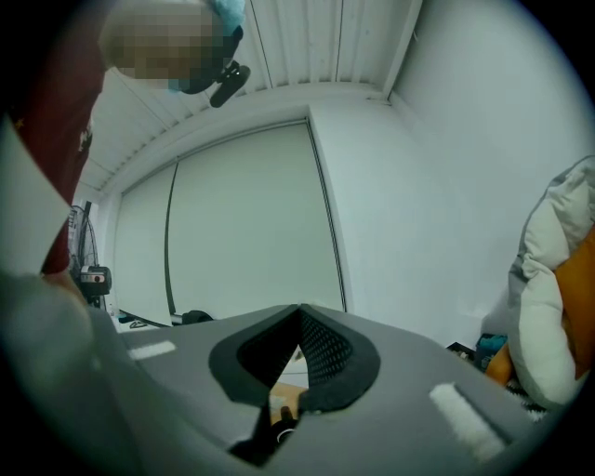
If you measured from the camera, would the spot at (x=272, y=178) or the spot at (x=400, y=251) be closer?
the spot at (x=400, y=251)
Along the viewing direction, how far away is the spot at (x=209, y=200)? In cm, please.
125 cm
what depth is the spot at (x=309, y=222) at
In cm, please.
111 cm
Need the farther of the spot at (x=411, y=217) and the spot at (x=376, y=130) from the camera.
the spot at (x=376, y=130)
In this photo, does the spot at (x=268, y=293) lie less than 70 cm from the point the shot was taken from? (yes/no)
no
